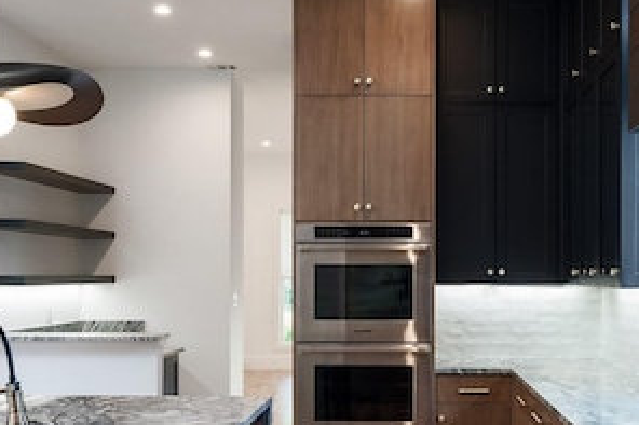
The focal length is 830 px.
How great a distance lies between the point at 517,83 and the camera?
4.52 meters

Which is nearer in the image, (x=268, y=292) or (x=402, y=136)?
(x=402, y=136)

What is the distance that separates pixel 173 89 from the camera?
715 cm

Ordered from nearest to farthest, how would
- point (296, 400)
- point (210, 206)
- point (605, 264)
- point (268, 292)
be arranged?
1. point (605, 264)
2. point (296, 400)
3. point (210, 206)
4. point (268, 292)

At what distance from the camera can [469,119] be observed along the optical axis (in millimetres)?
4529

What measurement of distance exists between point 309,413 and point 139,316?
10.1 ft

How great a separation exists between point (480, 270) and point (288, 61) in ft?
10.1

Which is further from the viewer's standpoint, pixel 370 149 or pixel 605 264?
pixel 370 149

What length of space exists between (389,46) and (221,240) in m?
2.99

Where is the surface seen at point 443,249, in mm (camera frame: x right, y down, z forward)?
(679, 203, 4478)

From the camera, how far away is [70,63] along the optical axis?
7045mm

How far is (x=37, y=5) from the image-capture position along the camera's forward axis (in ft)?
18.4

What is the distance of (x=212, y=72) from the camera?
23.4ft

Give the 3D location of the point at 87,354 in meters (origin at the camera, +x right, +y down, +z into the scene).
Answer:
(-1.47, 0.91, 5.30)

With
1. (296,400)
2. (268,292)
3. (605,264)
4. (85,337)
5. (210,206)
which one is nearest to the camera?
(605,264)

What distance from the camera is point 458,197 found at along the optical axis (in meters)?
4.50

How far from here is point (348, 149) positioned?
444 cm

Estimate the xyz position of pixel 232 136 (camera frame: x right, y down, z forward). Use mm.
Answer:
(-726, -620, 7149)

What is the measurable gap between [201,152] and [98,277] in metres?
1.34

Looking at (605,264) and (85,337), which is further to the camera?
(85,337)

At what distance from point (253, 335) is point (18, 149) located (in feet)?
21.2

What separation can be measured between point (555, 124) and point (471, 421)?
1.66 m

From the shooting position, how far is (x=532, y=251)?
4404mm
